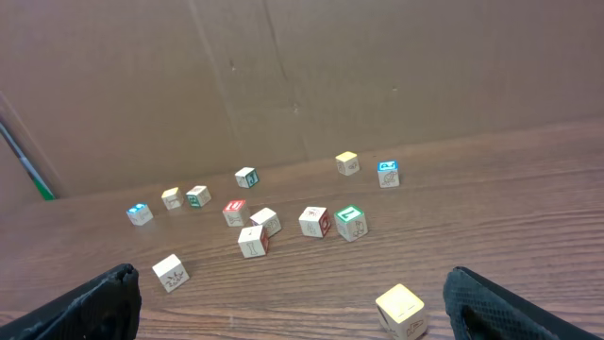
Operator: If something is placed just right of the green-marked cube at 351,222 in the picture, is it on the side of the green-marked cube at 351,222 that faces the pale cube at 168,269?
Robot: no
Operator: In a mirror-image copy of the picture, is the pale cube at 168,269 farther left than the green-marked cube at 351,222?
Robot: no
Operator: If a banner gradually covered the image from the top down, which of the green-marked cube at 351,222 or the blue-faced cube at 387,166 would be hidden first?
Robot: the blue-faced cube
